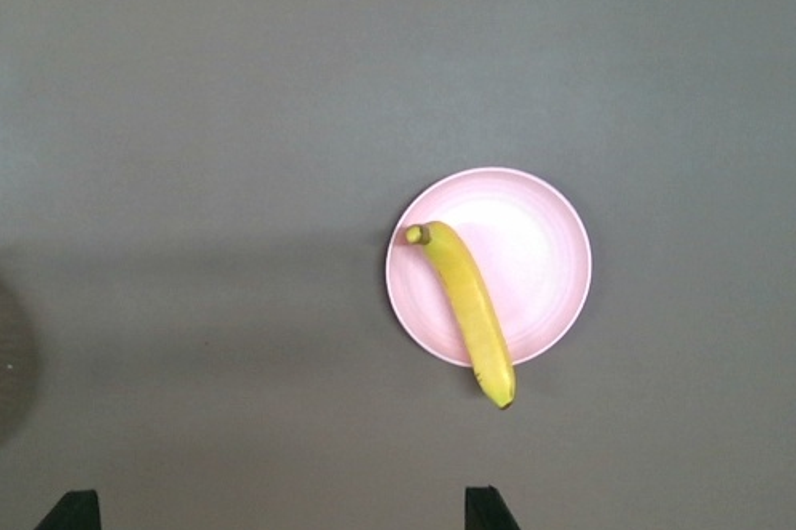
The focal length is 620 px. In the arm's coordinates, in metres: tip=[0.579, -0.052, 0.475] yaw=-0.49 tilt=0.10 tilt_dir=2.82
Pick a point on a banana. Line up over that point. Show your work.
Banana: pixel (460, 277)
Spot straight below the gripper: (354, 269)
Error right in the picture ~ 0.101 m
Error up in the picture ~ 0.000 m
Picture right, in the arm's axes = (cos(yaw), sin(yaw)) = (cos(-0.49), sin(-0.49)) = (0.882, -0.471)
Picture up, in the arm's axes = (-sin(yaw), cos(yaw)) = (0.471, 0.882)
Move = error right * picture right + error up * picture up = 0.101 * (0.882, -0.471) + 0.000 * (0.471, 0.882) = (0.089, -0.048) m
Goal = tip + move = (0.579, -0.052) + (0.089, -0.048) = (0.668, -0.100) m
Length of the move = sqrt(0.089**2 + (-0.048)**2) = 0.101 m
Lined up before the move (within 0.02 m)? 0.101 >= 0.02, so no
